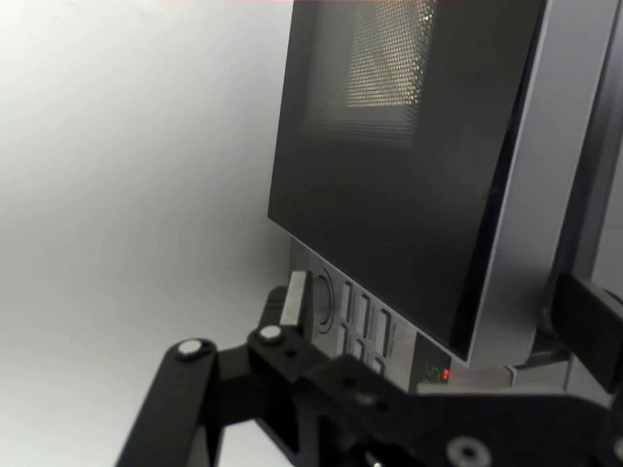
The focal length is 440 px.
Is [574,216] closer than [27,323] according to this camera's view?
Yes

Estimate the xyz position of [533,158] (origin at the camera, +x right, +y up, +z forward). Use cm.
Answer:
(6.7, 2.3, 12.9)

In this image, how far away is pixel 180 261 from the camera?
1.156 ft

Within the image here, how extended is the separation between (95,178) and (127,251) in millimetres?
57

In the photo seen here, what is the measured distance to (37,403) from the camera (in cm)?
34.1

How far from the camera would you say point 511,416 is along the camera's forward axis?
80 millimetres

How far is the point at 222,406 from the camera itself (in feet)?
0.365

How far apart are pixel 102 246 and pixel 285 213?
136 mm

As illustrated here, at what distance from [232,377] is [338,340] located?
167mm

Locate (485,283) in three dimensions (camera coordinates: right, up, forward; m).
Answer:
(0.055, -0.016, 0.136)

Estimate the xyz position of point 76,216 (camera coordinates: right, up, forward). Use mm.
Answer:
(-162, 12, 321)

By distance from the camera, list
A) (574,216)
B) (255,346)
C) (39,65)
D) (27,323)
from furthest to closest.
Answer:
(27,323) > (39,65) > (574,216) > (255,346)

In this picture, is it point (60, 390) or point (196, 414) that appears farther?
point (60, 390)

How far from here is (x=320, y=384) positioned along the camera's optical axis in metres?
0.089

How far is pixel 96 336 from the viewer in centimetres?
34.4

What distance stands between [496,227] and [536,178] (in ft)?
0.062

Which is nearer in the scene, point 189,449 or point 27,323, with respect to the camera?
point 189,449

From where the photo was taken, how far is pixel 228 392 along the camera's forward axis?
0.364ft

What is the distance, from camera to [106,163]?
0.319 metres

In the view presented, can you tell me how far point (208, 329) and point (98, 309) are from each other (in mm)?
83

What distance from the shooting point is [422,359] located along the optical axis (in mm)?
196

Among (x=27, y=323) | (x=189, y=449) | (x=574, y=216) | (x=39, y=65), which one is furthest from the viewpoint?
(x=27, y=323)

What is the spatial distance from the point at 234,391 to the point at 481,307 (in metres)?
0.079
